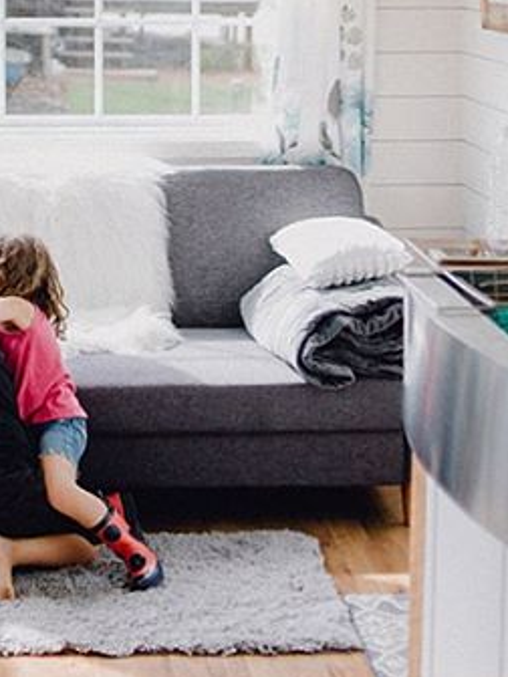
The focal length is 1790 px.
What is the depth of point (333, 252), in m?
4.562
